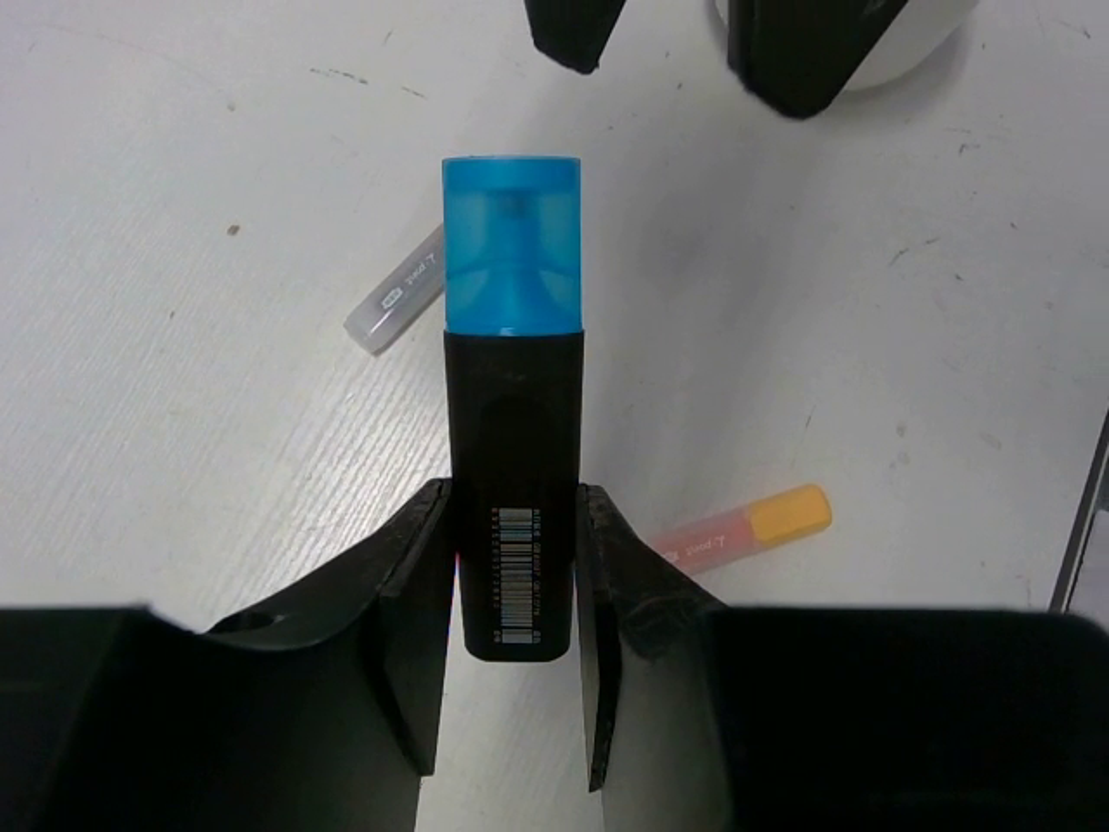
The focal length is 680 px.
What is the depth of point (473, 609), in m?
0.15
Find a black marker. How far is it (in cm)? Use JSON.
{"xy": [510, 208], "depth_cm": 12.3}
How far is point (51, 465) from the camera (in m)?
0.33
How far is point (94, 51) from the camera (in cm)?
37.6
